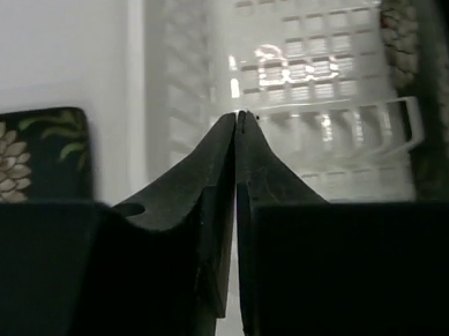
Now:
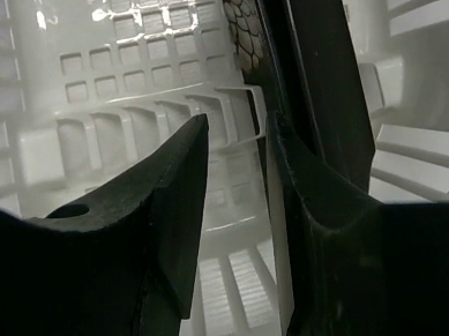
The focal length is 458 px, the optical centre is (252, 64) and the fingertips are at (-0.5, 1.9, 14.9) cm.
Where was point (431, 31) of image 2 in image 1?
out of view
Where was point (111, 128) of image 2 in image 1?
[280, 125]
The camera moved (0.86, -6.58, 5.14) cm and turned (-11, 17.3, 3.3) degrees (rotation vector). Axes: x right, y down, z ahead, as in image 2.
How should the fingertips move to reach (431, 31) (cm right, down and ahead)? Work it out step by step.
Match in image 1: out of view, so can't triangulate
Depth ≈ 30.8 cm
Right of the camera = (x - centre x) × depth / focal length = (431 - 252) × 30.8 / 458 = 12.0 cm
Down from the camera = (y - centre y) × depth / focal length = (31 - 64) × 30.8 / 458 = -2.2 cm
From the fingertips = (right, down, depth) - fingertips = (12.0, -2.2, 30.8) - (-0.5, 1.9, 14.9) = (12.5, -4.1, 15.9) cm
Between the fingers? no
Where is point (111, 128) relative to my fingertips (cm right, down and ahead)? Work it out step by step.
Match in image 1: (280, 125)
Lens distortion: small
Corrected for the turn = (280, 125) rotated by (11, -17.3, -3.3) degrees = (140, 39)
Parallax in y = 39 - 128 = -89 px
Pixels from centre = 39 - 64 = -25 px
Depth = (focal length × move down - pixels from centre × move ahead) / parallax = (458 × (-6.58) - (-25) × 5.14) / (-89) = (-3013.64 - (-128.5)) / (-89) = -2885.14 / (-89) = 32.4 cm
Right of the camera = (x - centre x) × depth / focal length = (111 - 252) × 32.4 / 458 = -10.0 cm
Down from the camera = (y - centre y) × depth / focal length = (128 - 64) × 32.4 / 458 = 4.5 cm
From the fingertips = (right, down, depth) - fingertips = (-10.0, 4.5, 32.4) - (-0.5, 1.9, 14.9) = (-9.5, 2.6, 17.5) cm
Between the fingers? no
